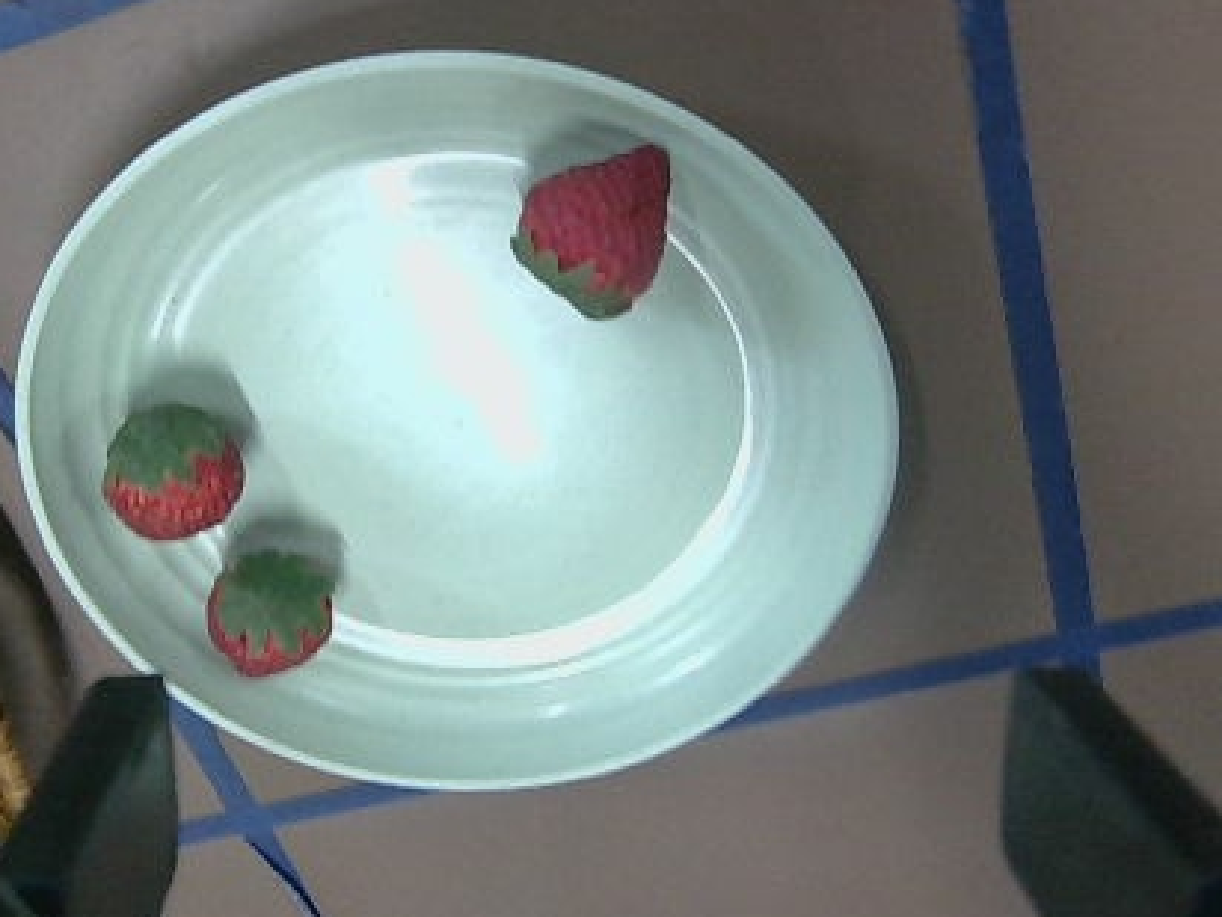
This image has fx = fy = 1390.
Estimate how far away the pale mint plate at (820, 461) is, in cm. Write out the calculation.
Physical size ~ 19.6 cm
Edges: (16, 421), (897, 421)
Size in pixels = 897 - 16 = 881 px
Depth = focal length * physical size / size in pixels = 1390 * 19.6 / 881 = 30.9 cm
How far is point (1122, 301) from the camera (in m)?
0.313
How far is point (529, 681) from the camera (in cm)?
36.1
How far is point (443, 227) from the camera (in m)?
0.301
